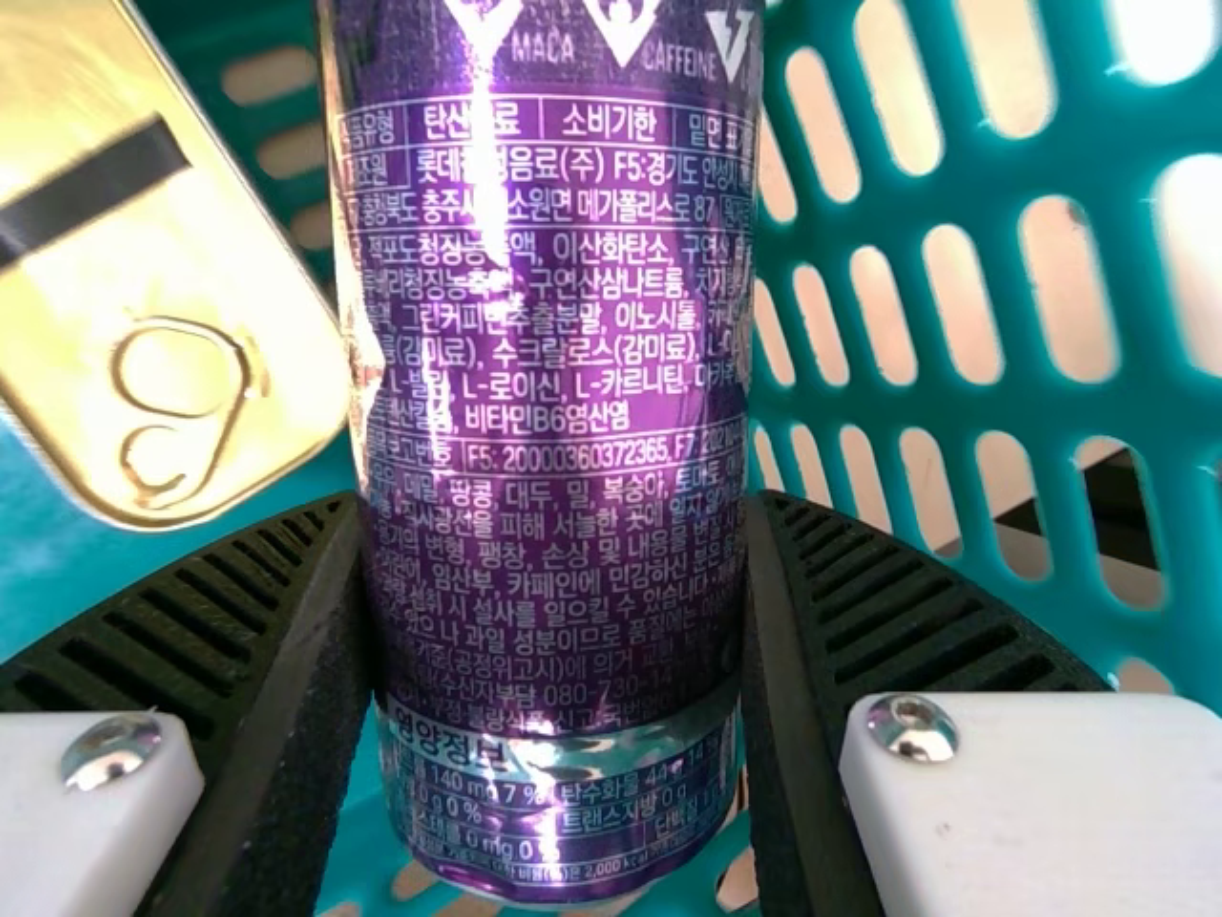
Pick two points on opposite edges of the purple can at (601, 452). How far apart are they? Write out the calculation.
Physical size ≈ 5.2 cm
Edge pixels: (356, 452), (743, 452)
Apparent size = 743 - 356 = 387 px
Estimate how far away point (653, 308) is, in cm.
8.8
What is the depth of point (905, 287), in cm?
12.3
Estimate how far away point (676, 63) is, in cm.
8.3
